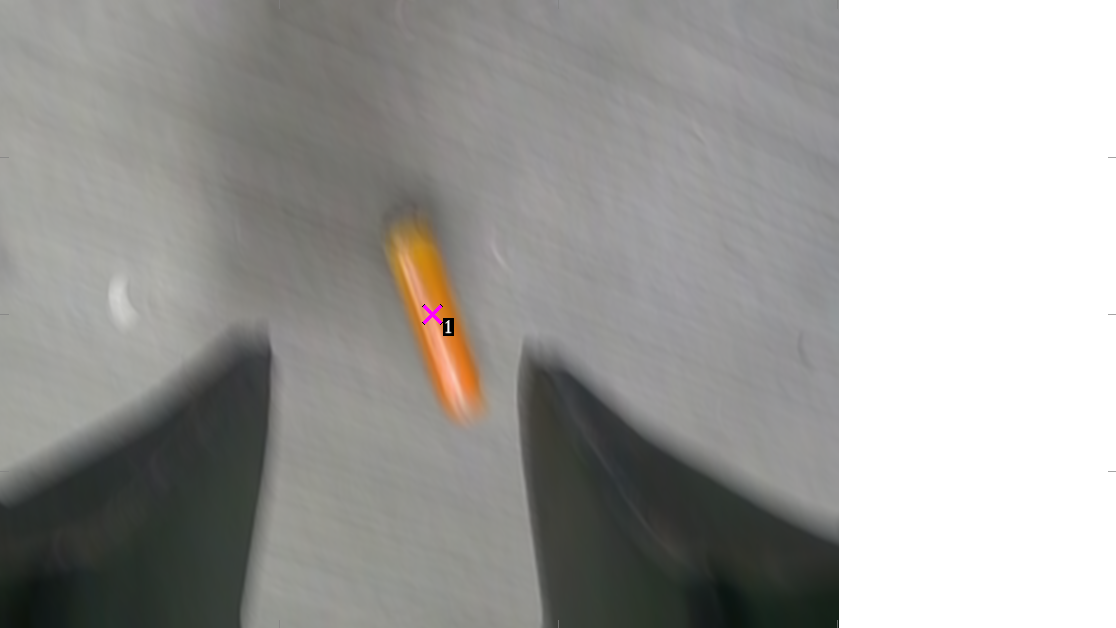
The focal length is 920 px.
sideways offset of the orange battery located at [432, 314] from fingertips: Right by 7 mm
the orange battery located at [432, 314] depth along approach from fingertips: 33 mm
